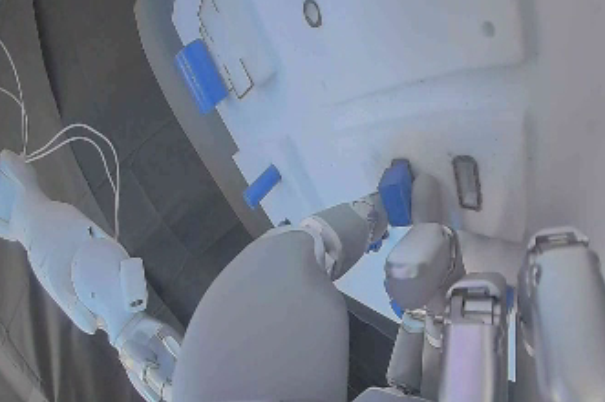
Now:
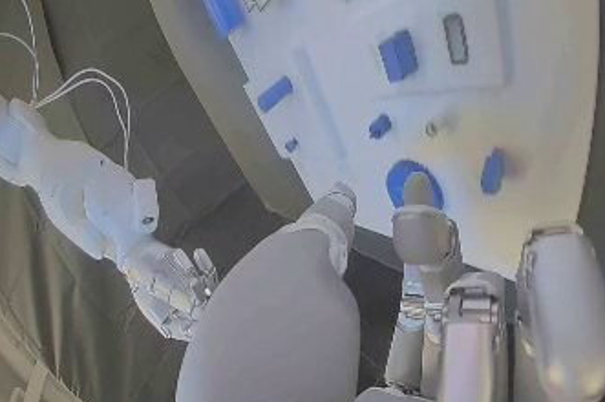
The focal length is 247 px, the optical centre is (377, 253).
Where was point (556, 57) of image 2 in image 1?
[587, 218]
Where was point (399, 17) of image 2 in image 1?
[397, 143]
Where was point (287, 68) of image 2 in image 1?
[275, 157]
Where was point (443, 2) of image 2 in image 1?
[454, 138]
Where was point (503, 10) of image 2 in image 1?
[530, 156]
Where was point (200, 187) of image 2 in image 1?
[198, 226]
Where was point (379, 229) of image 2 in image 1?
[377, 310]
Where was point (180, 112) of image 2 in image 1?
[176, 151]
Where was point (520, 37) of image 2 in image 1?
[546, 190]
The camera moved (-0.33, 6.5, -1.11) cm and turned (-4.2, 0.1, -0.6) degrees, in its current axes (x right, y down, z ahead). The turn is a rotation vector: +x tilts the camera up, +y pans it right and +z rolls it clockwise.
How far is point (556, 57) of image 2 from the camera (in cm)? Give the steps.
Match in image 1: (587, 218)
Lens distortion: too large to triangulate
Depth ≈ 9.4 cm
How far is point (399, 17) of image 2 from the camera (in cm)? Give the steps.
Match in image 1: (397, 143)
Lens distortion: too large to triangulate
Depth ≈ 12.9 cm
